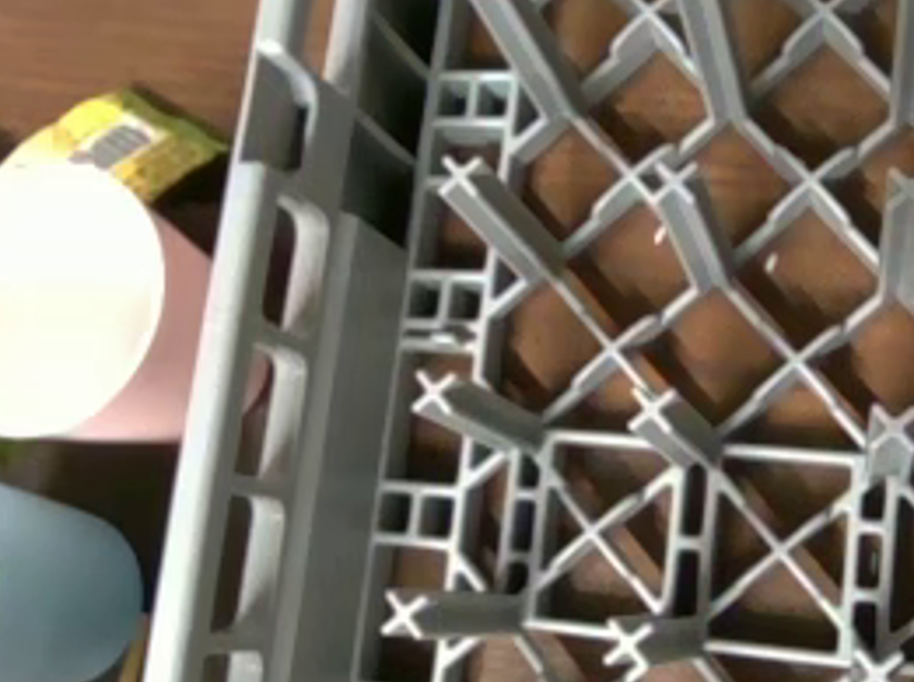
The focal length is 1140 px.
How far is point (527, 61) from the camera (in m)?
0.319
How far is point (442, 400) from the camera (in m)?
0.264
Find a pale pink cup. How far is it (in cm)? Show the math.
Pixel: (57, 313)
Endpoints: (63, 166), (63, 435)
Span in the image = 435 - 166 = 269 px
Actual span: about 7.6 cm
Depth = focal length * actual span / span in the image = 1140 * 7.6 / 269 = 32.2 cm
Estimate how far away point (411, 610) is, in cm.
25.6
